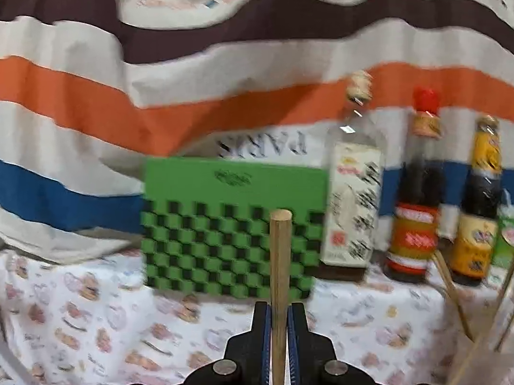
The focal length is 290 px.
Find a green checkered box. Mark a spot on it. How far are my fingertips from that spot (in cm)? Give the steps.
Where the fingertips would meet: pixel (274, 311), depth ≈ 13.1 cm
Green checkered box: pixel (229, 231), depth ≈ 26.9 cm
Ahead = object depth − fingertip depth = 26.9 − 13.1 = 13.8 cm
Right of the fingertips ≈ -4.2 cm
Down from the fingertips ≈ -3.8 cm
Distance = √(ahead² + right² + down²) = √(13.8² + (-4.2)² + (-3.8)²) = 14.9 cm
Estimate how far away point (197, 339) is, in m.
0.317
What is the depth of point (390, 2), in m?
0.284
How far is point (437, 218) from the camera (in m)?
0.333
